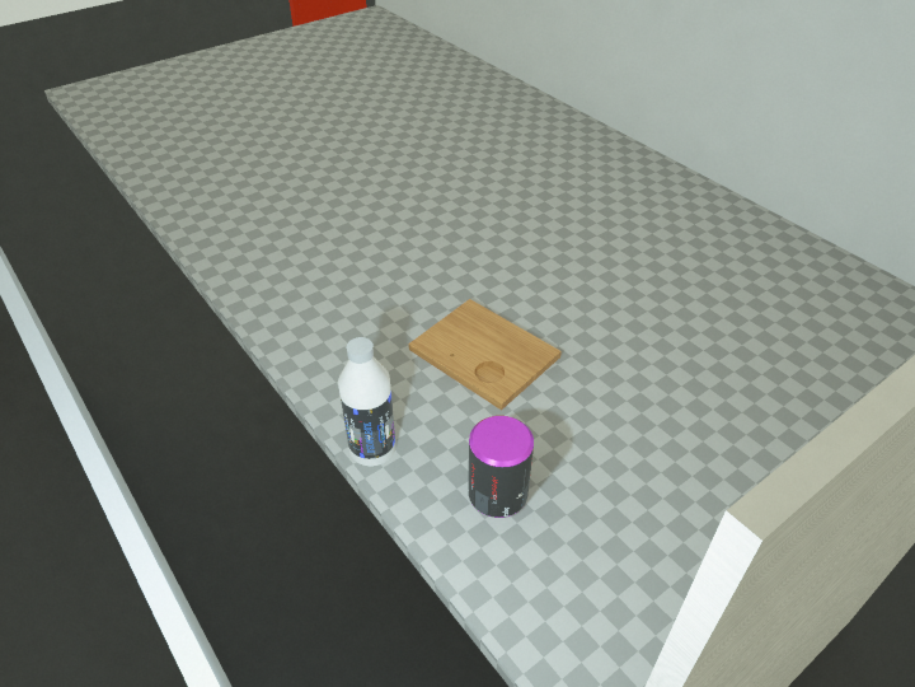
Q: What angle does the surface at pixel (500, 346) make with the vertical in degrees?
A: 90
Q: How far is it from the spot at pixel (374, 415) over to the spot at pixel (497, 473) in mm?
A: 165
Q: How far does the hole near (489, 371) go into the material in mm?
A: 10
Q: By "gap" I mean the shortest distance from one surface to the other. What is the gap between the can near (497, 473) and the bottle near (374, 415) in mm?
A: 109
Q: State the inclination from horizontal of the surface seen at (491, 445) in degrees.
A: 0
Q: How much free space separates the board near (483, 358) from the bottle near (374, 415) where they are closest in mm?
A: 131
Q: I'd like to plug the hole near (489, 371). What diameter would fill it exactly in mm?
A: 43
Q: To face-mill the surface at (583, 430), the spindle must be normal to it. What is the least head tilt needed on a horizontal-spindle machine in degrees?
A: 90
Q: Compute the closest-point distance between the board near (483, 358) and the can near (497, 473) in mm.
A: 100
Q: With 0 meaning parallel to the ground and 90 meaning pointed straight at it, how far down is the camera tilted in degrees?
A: 44
